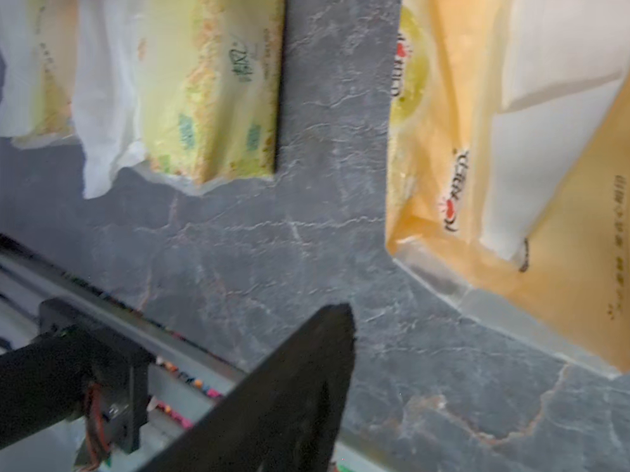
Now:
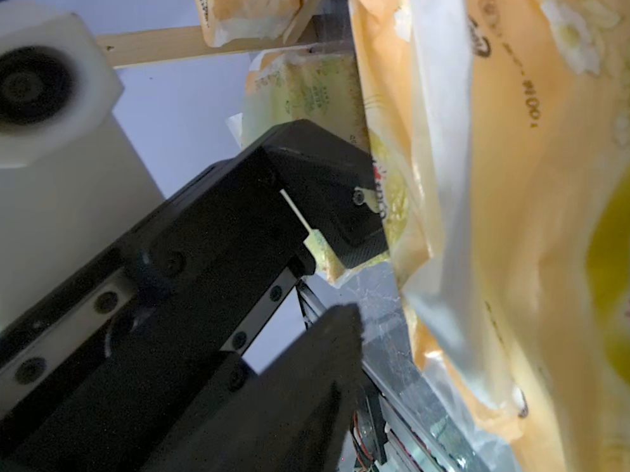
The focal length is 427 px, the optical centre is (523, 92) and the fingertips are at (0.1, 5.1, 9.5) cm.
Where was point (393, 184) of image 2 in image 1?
[416, 63]
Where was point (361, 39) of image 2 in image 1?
out of view
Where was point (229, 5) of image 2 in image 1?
out of view
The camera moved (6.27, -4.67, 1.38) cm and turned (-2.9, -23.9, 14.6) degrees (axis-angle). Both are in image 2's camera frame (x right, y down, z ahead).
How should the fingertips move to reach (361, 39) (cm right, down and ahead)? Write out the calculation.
Same point in image 1: out of view, so can't triangulate
Estimated depth ≈ 12.4 cm
Right of the camera = (x - centre x) · depth / focal length = (361 - 523) · 12.4 / 427 = -4.7 cm
Down from the camera = (y - centre y) · depth / focal length = (39 - 92) · 12.4 / 427 = -1.5 cm
Offset = (right, down, depth) - fingertips = (-4.7, -1.5, 12.4) - (0.1, 5.1, 9.5) = (-4.8, -6.6, 2.9) cm
Between the fingers? no
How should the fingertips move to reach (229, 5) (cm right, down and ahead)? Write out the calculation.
Same point in image 1: out of view, so can't triangulate
Estimated depth ≈ 22.9 cm
Right of the camera ≈ -15.8 cm
Down from the camera ≈ -4.4 cm
Offset = (right, down, depth) - fingertips = (-15.8, -4.4, 22.9) - (0.1, 5.1, 9.5) = (-15.9, -9.5, 13.4) cm
Between the fingers? no
